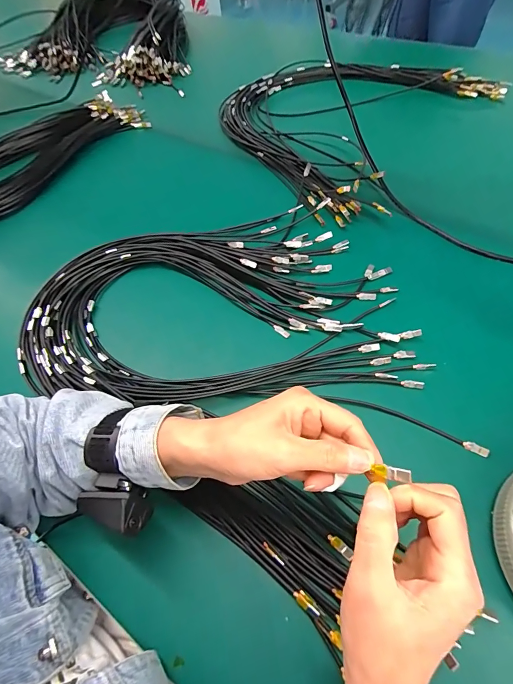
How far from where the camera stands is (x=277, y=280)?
498 millimetres

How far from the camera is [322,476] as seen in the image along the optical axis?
22.6cm

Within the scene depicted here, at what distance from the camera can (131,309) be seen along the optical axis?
534 millimetres

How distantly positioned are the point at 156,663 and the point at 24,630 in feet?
0.36

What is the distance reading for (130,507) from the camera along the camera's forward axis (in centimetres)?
27.4

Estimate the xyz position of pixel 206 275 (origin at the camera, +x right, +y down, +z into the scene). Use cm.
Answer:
(-7.4, -9.8, 51.9)

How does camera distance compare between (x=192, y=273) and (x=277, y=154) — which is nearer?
(x=192, y=273)

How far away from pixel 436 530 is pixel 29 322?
0.52m

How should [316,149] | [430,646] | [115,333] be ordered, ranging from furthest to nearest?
[316,149]
[115,333]
[430,646]

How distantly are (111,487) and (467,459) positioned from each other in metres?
0.34

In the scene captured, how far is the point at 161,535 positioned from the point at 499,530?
30.9cm

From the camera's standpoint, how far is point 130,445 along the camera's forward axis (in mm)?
273

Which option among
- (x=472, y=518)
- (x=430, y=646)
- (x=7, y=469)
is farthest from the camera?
(x=472, y=518)

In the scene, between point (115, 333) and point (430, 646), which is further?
point (115, 333)

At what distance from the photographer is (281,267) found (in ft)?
1.67

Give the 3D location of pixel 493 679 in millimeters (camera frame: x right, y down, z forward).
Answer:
(186, 266, 279)

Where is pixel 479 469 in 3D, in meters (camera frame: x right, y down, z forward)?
(0.220, 0.126, 0.350)

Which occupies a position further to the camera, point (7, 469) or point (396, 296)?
point (396, 296)

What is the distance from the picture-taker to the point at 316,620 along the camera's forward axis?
289 millimetres

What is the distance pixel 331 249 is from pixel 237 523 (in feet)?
1.25

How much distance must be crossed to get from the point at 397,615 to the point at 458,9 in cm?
181.4

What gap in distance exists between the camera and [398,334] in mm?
428

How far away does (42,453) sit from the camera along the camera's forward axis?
0.30m
